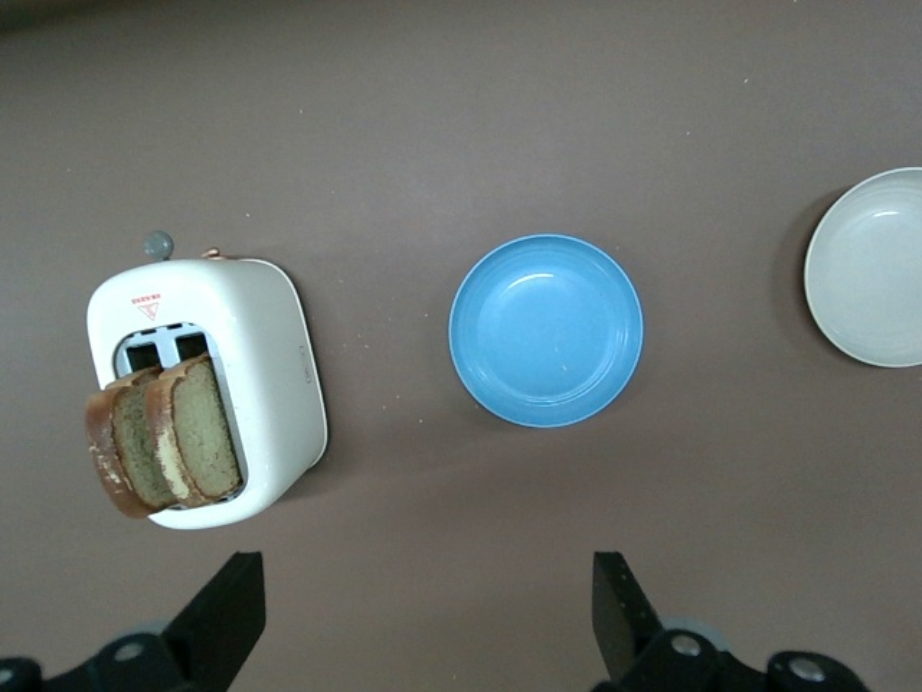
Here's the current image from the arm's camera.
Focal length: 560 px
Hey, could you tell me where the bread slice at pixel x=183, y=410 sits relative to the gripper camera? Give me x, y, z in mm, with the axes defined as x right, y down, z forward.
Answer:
[-204, 42, 401]
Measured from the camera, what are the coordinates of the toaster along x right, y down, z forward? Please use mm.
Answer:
[-235, -33, 438]
